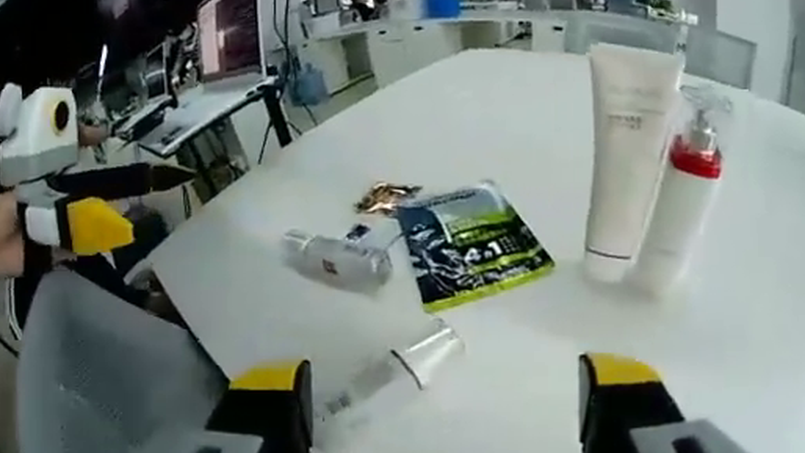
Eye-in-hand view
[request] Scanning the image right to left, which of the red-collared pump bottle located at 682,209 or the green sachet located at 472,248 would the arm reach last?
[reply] the green sachet
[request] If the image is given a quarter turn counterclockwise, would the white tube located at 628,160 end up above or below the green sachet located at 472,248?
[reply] above
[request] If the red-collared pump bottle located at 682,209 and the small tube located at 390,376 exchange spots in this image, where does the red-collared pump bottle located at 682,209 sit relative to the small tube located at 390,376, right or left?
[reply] left
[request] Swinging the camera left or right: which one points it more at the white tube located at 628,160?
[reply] right
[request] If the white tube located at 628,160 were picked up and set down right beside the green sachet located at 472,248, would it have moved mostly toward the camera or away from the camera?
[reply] away from the camera
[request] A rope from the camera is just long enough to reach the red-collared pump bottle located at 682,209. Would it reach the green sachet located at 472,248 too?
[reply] no
